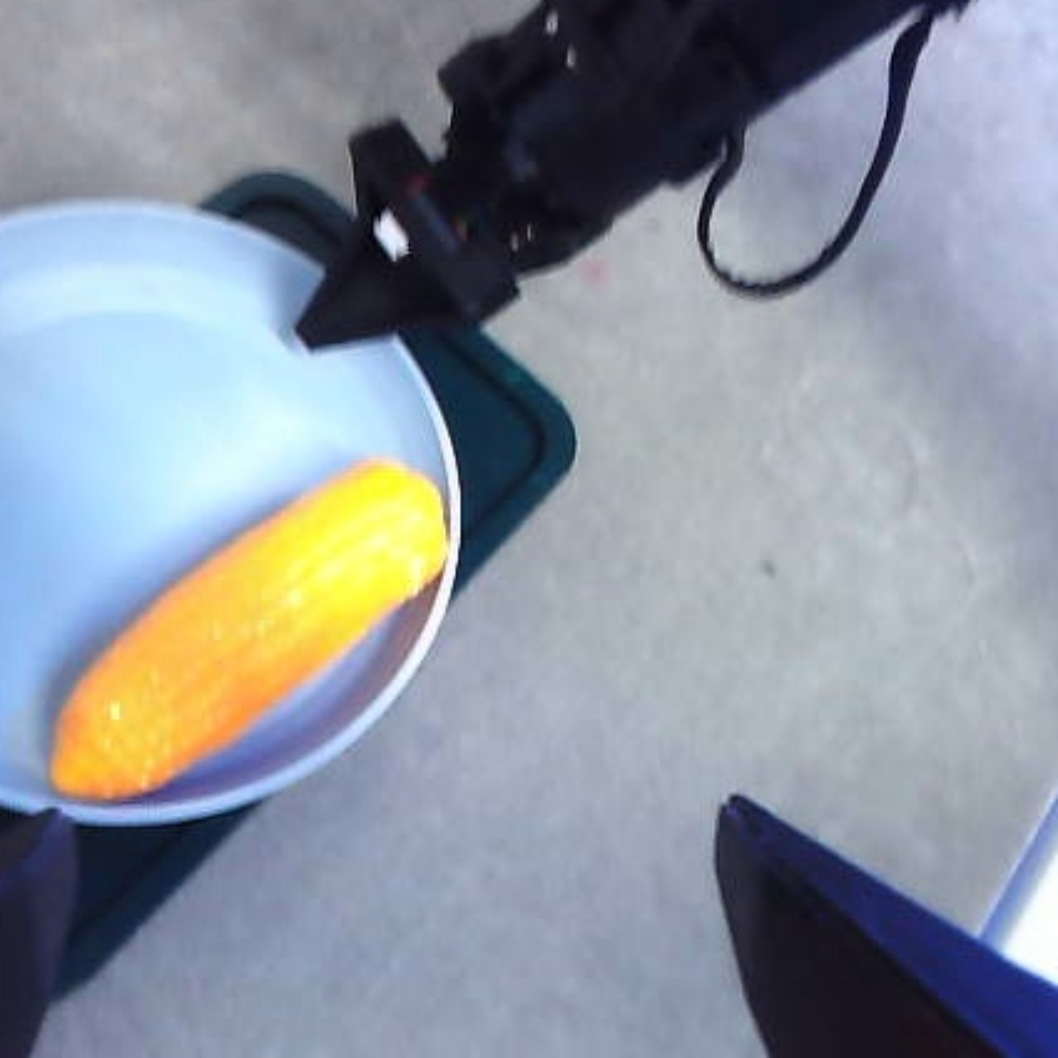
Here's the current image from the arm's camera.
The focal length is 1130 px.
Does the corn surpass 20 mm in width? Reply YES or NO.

YES

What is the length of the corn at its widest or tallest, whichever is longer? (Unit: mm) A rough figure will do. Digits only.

139

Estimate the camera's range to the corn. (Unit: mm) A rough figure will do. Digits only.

320

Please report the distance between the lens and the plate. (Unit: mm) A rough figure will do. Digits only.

369

